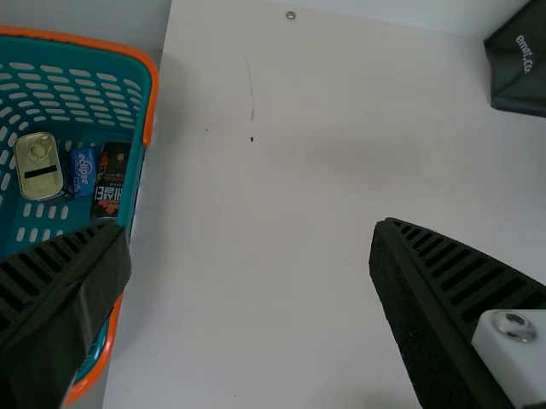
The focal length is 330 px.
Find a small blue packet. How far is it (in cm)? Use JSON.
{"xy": [82, 157], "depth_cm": 50.8}
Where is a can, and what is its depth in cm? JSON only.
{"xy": [43, 170], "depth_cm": 46.9}
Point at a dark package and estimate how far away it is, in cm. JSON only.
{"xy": [516, 48], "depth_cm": 48.1}
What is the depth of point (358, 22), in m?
0.504
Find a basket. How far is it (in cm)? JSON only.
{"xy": [78, 89], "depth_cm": 44.8}
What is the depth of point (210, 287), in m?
0.376
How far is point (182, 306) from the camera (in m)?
0.367
